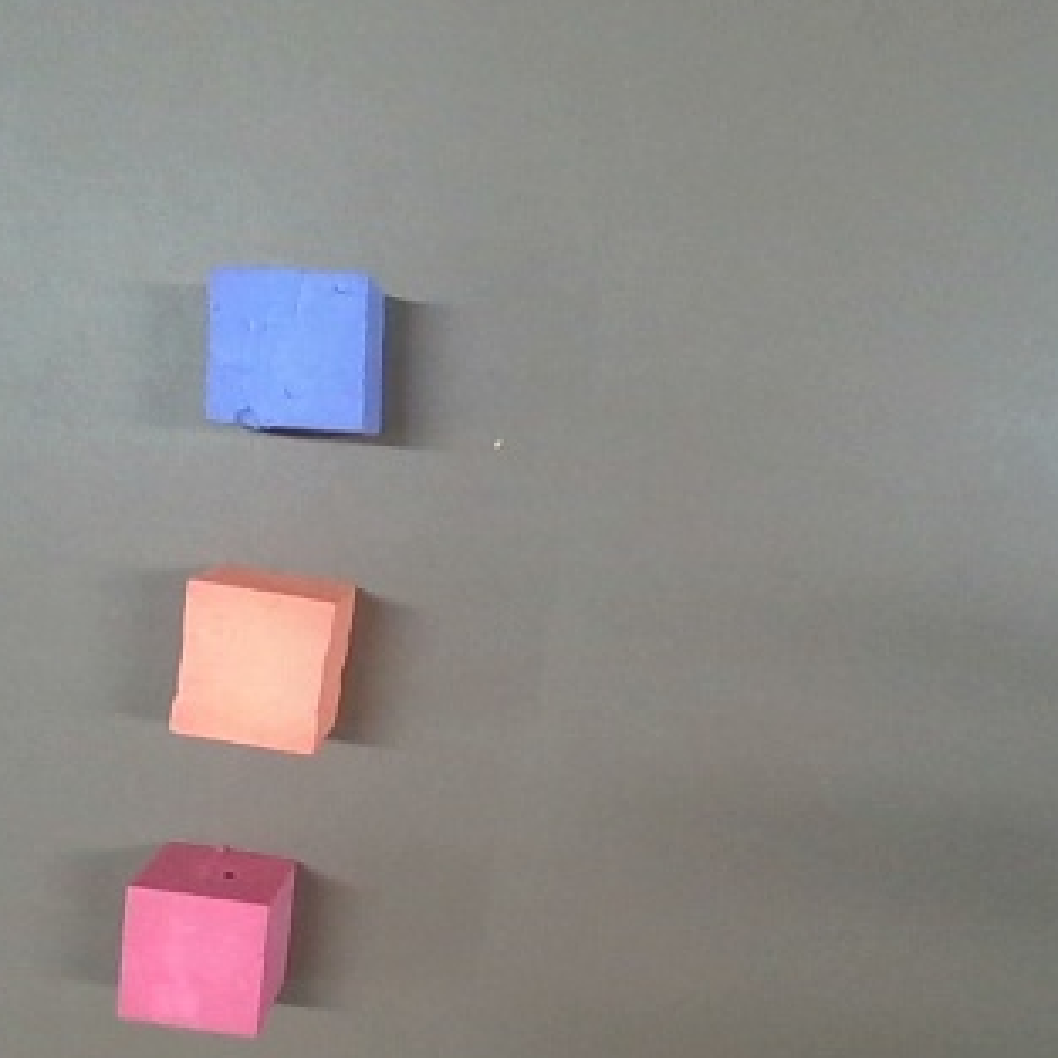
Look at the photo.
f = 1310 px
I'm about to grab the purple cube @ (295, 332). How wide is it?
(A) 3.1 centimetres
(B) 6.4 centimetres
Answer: (B) 6.4 centimetres
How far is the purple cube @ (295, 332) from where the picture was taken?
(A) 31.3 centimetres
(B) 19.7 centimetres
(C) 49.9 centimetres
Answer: (C) 49.9 centimetres
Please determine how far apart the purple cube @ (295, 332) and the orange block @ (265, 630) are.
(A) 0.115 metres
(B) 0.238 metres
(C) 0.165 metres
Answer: (A) 0.115 metres
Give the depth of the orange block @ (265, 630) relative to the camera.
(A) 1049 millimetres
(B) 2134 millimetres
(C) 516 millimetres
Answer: (C) 516 millimetres
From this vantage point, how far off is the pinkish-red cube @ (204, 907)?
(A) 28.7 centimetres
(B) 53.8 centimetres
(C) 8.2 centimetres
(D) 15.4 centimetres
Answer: (B) 53.8 centimetres
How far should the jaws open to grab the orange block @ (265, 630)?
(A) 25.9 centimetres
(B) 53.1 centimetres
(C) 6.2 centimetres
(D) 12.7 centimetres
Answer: (C) 6.2 centimetres
